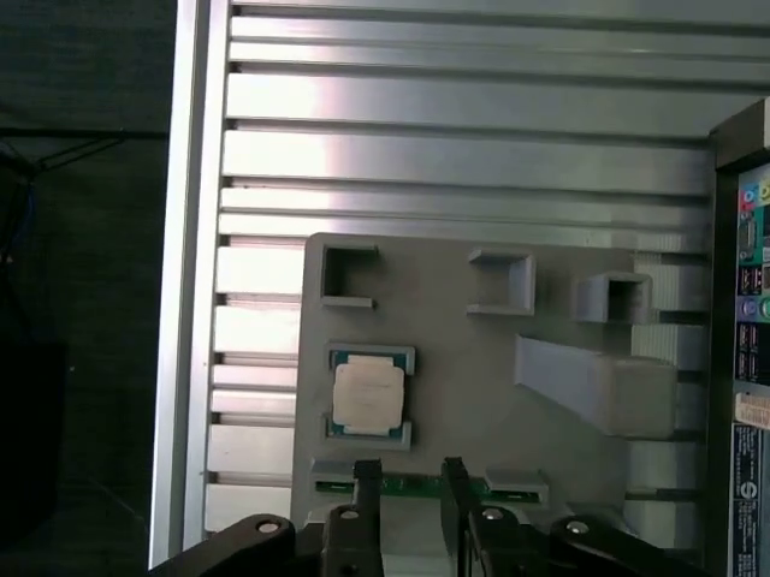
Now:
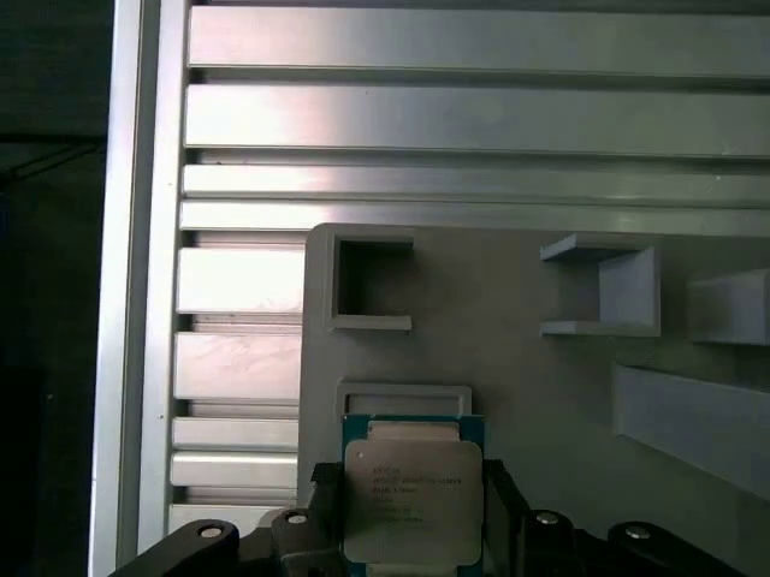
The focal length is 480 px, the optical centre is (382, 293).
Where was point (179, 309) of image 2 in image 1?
[217, 290]
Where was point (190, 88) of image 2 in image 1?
[227, 133]
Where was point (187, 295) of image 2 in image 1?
[222, 280]
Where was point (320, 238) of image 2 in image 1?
[314, 244]
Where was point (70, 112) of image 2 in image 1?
[92, 107]
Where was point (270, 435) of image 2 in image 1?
[278, 378]
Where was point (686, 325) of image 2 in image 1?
[568, 309]
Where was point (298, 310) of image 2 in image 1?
[299, 292]
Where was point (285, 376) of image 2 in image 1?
[289, 337]
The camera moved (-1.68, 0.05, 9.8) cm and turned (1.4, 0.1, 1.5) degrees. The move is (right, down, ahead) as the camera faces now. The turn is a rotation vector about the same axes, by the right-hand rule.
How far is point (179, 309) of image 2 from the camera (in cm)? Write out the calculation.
Match in image 1: (217, 290)
Lens distortion: small
Corrected for the turn = (217, 290) rotated by (-1.4, -0.1, -1.5) degrees = (216, 306)
Disparity in x = 216 − 179 = 37 px
Pixels from centre = 216 − 382 = -166 px
Depth = (focal length × move right − pixels from centre × move ahead) ÷ disparity = (480 × (-1.68) − (-166) × 9.8) ÷ 37 = (-806.4 − (-1626.8)) ÷ 37 = 820.4 ÷ 37 = 22.2 cm
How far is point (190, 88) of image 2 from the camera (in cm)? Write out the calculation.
Match in image 1: (227, 133)
Lens distortion: small
Corrected for the turn = (227, 133) rotated by (-1.4, -0.1, -1.5) degrees = (223, 150)
Disparity in y = 150 − 88 = 62 px
Pixels from centre = 150 − 293 = -143 px
Depth = (focal length × move down − pixels from centre × move ahead) ÷ disparity = (480 × 0.05 − (-143) × 9.8) ÷ 62 = (24 − (-1401.4)) ÷ 62 = 1425.4 ÷ 62 = 23.0 cm
